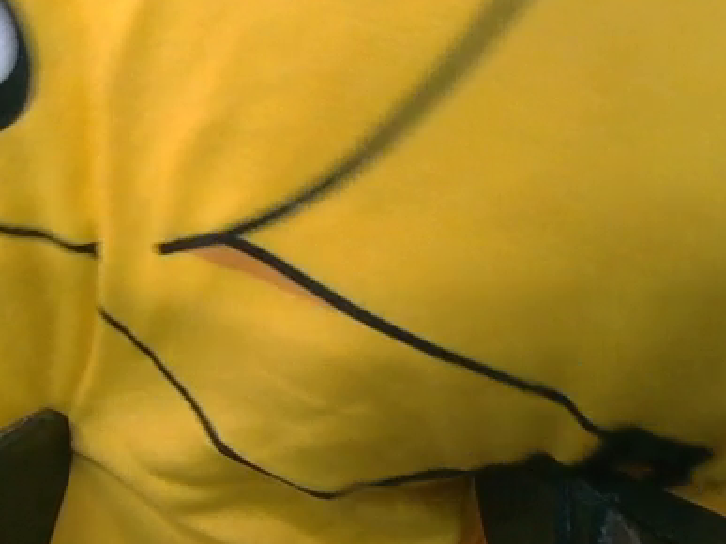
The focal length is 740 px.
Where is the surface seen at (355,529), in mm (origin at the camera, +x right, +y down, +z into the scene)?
(-1, 46, 129)

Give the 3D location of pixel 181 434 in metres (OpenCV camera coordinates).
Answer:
(-0.031, 0.028, 0.122)

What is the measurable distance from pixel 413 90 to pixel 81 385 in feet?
0.264

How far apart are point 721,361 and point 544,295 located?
0.084 ft

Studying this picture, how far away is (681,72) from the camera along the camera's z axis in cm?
8.6

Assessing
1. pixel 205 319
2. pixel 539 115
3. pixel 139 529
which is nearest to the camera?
pixel 539 115

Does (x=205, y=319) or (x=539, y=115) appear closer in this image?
(x=539, y=115)

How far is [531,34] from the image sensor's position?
87mm

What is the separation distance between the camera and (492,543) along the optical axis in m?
0.134

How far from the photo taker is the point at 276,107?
0.095 meters

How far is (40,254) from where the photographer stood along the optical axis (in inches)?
4.50

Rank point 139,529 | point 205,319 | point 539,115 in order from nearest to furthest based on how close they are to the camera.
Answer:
1. point 539,115
2. point 205,319
3. point 139,529

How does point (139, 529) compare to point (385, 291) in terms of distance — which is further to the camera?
point (139, 529)

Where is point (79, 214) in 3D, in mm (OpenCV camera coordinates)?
(-43, -9, 110)

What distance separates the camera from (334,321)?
10.5 centimetres

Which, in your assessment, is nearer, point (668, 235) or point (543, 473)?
point (668, 235)

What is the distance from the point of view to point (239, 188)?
3.95 inches

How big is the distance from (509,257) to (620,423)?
33 millimetres

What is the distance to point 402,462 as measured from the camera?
119 mm

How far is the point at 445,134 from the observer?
0.305 feet

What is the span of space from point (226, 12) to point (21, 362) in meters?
0.074

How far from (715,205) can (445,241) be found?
0.032m
